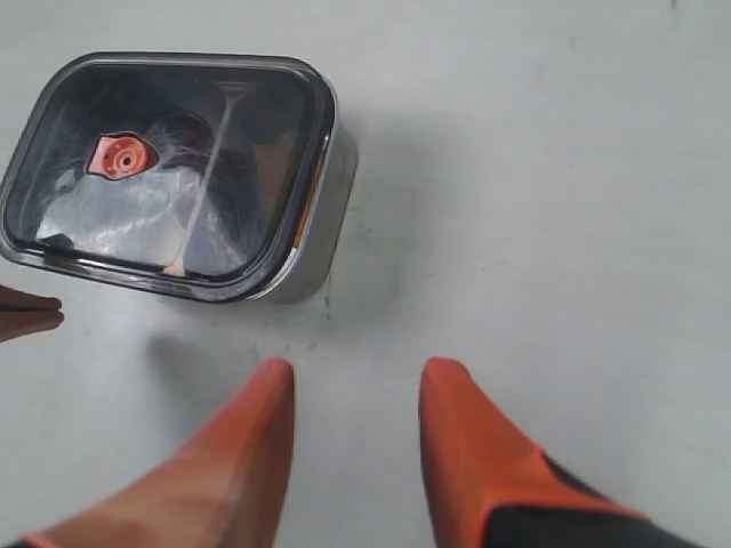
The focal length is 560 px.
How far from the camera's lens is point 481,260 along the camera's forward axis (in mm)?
330

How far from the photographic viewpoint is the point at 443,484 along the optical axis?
0.097m

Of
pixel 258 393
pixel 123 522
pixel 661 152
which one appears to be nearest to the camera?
pixel 123 522

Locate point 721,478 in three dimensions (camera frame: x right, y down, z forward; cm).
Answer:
(16.3, 10.4, 25.9)

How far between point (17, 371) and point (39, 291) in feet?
0.206

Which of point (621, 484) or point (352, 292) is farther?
point (352, 292)

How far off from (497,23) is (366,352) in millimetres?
232

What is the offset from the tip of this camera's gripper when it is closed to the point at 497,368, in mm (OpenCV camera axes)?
(74, 33, 188)

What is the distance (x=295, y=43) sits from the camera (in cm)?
43.4

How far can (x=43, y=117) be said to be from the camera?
363 millimetres

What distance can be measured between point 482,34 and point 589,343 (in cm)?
21.2

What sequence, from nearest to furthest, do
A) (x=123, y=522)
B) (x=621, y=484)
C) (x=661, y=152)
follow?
(x=123, y=522) < (x=621, y=484) < (x=661, y=152)

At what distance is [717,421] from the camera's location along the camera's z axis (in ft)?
0.873

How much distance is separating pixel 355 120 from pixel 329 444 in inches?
8.44

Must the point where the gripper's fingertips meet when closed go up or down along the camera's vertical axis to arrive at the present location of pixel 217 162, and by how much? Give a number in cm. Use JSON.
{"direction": "up", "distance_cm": 8.0}

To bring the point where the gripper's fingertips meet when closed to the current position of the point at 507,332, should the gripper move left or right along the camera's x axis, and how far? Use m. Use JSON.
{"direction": "right", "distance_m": 0.080}

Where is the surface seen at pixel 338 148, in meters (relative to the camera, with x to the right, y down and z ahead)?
(-0.017, -0.069, 0.383)

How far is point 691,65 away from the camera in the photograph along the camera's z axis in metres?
0.320

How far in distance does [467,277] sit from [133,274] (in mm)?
188

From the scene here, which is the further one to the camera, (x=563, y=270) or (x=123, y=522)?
(x=563, y=270)

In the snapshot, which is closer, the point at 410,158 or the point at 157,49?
the point at 410,158

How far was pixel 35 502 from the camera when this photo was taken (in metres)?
0.393

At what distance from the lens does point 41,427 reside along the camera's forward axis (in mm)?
411

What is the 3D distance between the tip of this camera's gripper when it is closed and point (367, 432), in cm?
21.6

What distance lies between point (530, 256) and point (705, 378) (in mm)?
102

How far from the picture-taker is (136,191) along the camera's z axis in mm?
324

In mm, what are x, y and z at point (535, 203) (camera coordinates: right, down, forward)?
(100, -27, 329)
